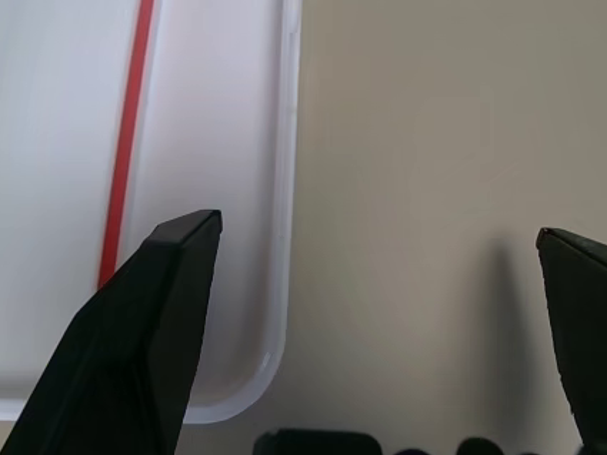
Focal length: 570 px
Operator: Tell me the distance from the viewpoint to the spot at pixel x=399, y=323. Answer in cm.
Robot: Maybe 12.5 cm.
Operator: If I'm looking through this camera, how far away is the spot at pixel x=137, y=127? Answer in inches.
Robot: That's 5.5 in.
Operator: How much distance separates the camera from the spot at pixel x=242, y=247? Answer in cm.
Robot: It's about 13.0 cm away.
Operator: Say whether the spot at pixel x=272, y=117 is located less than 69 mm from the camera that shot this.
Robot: No
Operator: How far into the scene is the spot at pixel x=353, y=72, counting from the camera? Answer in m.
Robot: Approximately 0.144 m.
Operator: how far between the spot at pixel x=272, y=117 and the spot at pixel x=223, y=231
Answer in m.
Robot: Roughly 0.031 m.
